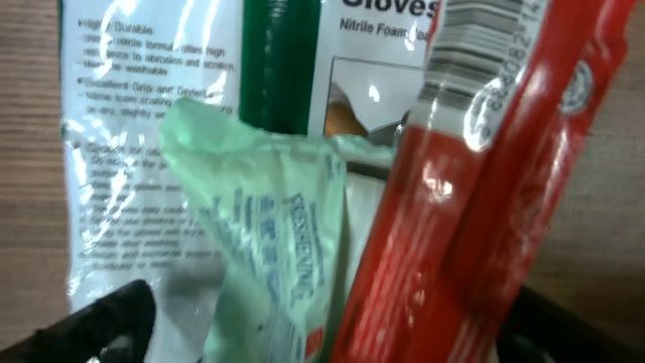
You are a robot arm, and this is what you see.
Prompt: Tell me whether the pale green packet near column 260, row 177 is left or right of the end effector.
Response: Left

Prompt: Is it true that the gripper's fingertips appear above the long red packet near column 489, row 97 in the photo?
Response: No

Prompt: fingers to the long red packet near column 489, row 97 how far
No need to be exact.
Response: Roughly 7 cm

